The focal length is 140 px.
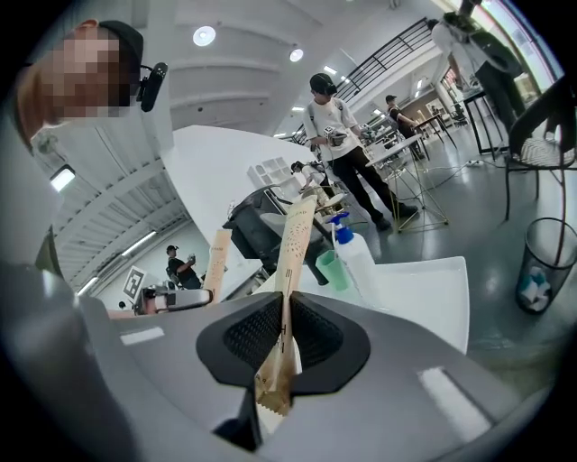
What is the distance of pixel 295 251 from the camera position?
4.85 inches

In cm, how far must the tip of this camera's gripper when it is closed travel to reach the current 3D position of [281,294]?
0.6

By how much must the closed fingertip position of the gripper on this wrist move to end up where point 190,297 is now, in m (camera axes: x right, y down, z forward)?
(-0.153, 0.062, 0.072)

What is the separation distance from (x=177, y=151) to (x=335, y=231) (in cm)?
230.5

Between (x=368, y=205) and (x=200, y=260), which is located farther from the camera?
(x=200, y=260)

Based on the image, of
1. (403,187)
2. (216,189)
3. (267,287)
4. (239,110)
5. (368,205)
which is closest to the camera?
(267,287)

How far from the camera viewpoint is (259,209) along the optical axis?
1414mm

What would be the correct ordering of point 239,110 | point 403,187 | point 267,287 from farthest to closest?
point 239,110 > point 403,187 > point 267,287

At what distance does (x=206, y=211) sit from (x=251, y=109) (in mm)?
5999

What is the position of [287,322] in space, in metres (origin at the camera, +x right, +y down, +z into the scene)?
(-0.002, 0.078, 0.097)

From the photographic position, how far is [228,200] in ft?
8.003

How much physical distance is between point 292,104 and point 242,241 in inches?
242.66

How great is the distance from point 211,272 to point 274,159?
3.475 meters

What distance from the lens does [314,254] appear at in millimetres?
382

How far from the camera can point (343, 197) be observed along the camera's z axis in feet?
5.092

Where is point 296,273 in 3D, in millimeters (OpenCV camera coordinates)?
(6, 40, 112)

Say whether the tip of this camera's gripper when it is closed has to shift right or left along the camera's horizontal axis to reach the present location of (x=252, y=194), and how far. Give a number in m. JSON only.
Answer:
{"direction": "left", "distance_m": 0.396}

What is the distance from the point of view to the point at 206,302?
18.3 cm

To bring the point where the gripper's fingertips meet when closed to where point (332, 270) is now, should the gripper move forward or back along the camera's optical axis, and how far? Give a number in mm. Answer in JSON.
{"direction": "forward", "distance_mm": 199}

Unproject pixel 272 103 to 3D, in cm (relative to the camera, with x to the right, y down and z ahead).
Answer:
(-75.5, -556.1, 491.4)

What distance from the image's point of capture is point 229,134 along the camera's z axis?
2809mm

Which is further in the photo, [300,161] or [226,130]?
[300,161]

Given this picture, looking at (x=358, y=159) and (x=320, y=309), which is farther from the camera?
(x=358, y=159)

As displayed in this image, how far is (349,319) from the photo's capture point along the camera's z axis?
63mm

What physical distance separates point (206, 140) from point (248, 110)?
3.997m

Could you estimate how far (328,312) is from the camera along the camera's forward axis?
72mm

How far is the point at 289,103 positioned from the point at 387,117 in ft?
14.044
